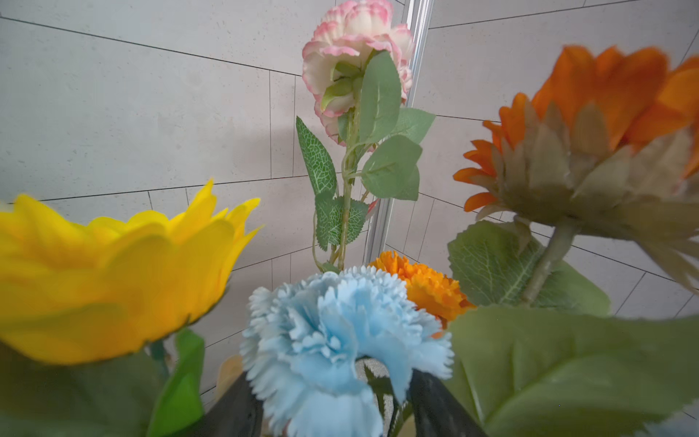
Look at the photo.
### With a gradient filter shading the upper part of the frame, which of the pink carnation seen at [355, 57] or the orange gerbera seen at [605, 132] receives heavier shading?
the pink carnation

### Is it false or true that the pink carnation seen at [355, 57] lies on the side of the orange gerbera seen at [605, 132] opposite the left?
false

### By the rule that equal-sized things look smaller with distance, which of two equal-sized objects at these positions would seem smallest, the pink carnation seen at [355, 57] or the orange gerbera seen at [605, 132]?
the pink carnation

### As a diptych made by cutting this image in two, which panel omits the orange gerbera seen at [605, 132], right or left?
left

